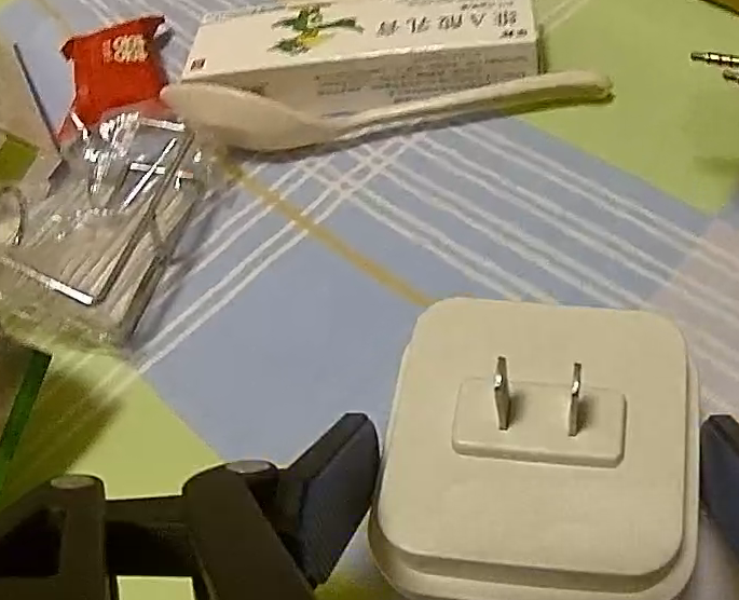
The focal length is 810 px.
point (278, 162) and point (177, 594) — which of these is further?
point (278, 162)

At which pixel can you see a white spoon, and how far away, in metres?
[384, 116], 0.248 metres

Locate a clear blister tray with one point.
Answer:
(114, 218)

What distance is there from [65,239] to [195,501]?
14.7 centimetres

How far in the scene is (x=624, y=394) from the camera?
13.0cm

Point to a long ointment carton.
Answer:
(363, 45)

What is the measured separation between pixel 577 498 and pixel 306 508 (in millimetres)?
44

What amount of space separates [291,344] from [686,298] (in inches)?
4.17

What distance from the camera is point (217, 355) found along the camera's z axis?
21.6cm

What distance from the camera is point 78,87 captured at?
0.908 feet

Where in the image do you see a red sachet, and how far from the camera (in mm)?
[117, 67], 278 mm

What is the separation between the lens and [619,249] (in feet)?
0.69

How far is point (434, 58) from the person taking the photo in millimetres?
244

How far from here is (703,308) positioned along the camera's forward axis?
0.20 m

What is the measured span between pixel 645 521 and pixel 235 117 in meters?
0.18

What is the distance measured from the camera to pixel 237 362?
0.21 m

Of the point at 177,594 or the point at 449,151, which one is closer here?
the point at 177,594

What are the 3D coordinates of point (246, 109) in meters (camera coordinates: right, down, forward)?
(-0.040, -0.057, 0.240)

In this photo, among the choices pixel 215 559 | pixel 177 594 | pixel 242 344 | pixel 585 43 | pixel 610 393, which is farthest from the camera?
pixel 585 43

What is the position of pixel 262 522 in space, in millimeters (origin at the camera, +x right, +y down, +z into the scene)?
(-14, 26, 93)

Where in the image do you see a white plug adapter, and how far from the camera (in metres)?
[541,488], 0.125 metres

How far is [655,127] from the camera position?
23.7 cm
